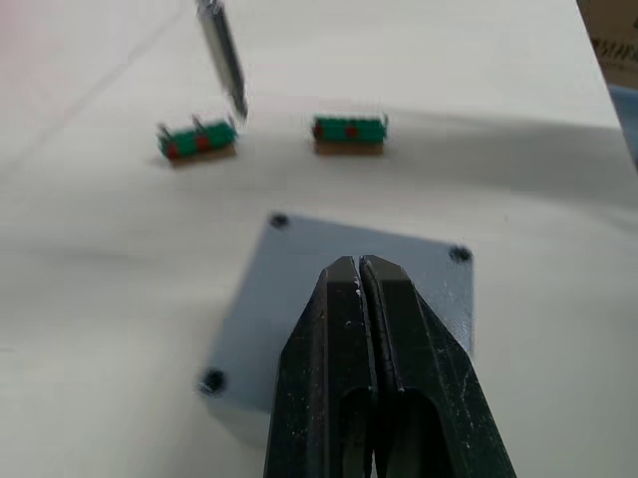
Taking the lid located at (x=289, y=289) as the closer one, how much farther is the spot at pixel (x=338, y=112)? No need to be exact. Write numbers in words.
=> sixteen centimetres
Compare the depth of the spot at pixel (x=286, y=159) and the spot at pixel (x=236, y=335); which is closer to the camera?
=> the spot at pixel (x=236, y=335)
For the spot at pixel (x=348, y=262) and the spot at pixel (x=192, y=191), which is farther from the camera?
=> the spot at pixel (x=192, y=191)
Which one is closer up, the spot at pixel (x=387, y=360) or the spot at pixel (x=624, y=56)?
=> the spot at pixel (x=387, y=360)
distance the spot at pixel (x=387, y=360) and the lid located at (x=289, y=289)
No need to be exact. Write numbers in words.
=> seven centimetres
